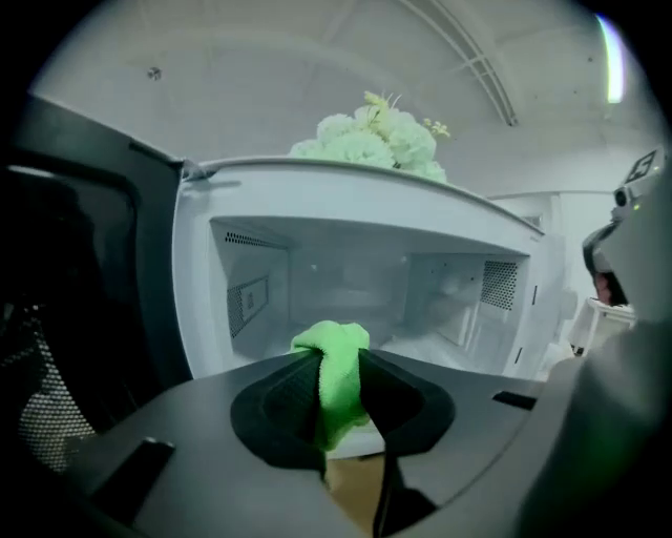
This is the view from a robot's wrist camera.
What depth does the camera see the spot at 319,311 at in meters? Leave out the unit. 0.364
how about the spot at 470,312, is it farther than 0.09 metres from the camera yep
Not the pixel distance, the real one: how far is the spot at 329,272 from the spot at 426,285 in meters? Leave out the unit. 0.218
